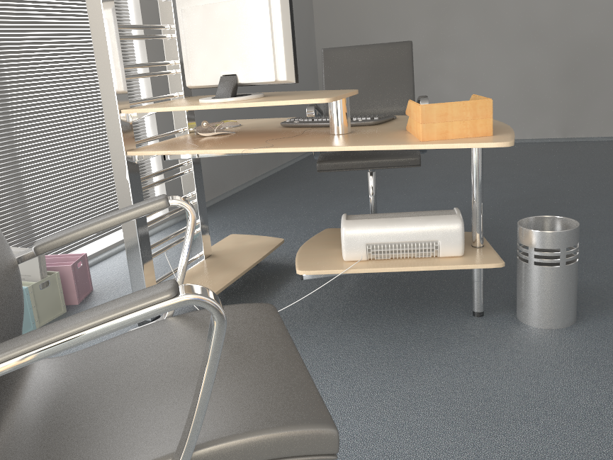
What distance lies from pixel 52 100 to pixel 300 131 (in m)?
1.53

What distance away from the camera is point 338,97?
209 centimetres

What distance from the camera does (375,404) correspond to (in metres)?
1.91

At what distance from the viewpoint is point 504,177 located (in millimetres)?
4755

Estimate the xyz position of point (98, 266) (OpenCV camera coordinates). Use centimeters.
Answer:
(-114, 20, 343)

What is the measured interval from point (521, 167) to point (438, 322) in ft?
9.88

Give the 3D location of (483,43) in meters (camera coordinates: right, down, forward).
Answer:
(1.70, -1.79, 6.07)

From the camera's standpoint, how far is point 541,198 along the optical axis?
4.07 meters

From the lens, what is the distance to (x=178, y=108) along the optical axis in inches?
87.7

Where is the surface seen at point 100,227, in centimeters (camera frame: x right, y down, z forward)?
(-40, 0, 121)

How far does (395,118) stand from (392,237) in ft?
2.13

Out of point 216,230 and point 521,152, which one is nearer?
point 216,230

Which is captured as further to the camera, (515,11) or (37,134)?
(515,11)

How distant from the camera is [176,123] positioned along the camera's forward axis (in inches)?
110

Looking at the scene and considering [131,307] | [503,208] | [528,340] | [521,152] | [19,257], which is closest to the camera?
[131,307]

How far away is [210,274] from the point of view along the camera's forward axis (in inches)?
108

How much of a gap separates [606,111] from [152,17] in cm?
423

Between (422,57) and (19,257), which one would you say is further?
(422,57)

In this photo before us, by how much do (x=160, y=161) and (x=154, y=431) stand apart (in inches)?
132

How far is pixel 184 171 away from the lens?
2.82 metres

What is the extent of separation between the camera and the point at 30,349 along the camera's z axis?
707 millimetres

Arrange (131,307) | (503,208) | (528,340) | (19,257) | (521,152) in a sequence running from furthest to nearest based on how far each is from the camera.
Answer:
(521,152) > (503,208) > (528,340) > (19,257) > (131,307)

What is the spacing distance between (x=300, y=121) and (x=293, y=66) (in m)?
0.46
